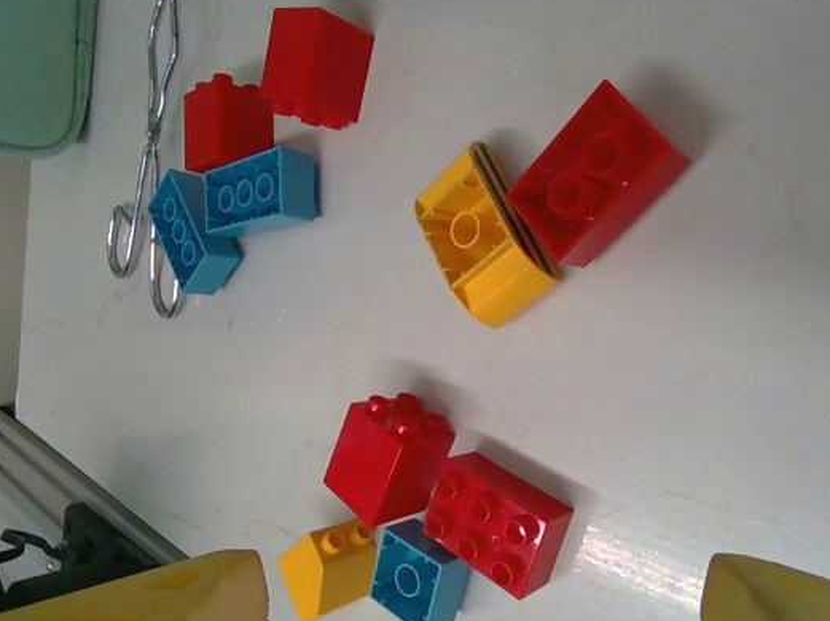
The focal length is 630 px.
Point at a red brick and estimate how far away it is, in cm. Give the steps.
Position in the image: (599, 169)
Endpoints: (536, 238), (649, 121)
Size in the image = √((649 − 536)² + (238 − 121)²) = 163 px
Actual size ≈ 4.8 cm
Depth = focal length × actual size ÷ size in the image = 630 × 4.8 ÷ 163 = 18.6 cm
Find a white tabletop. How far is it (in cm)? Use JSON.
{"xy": [797, 374], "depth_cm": 17.9}
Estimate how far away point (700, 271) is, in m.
0.20
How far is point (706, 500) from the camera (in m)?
0.20
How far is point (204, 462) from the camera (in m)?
0.37
